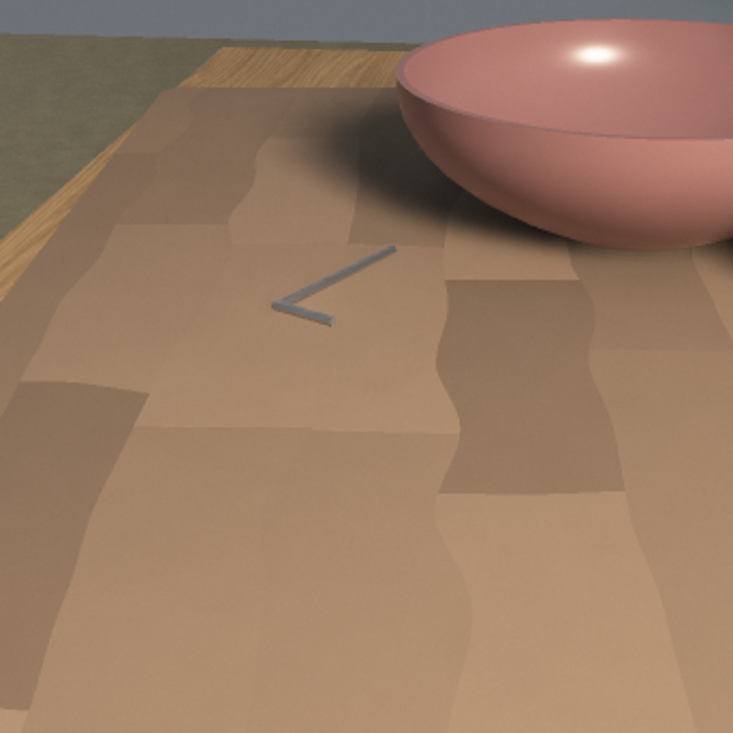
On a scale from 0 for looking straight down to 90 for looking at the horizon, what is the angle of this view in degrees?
65
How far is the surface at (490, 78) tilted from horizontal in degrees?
63
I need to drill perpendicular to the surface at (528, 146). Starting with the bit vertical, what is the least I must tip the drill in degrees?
84
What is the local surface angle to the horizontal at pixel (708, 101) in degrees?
47
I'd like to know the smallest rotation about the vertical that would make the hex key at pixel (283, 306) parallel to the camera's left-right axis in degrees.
53
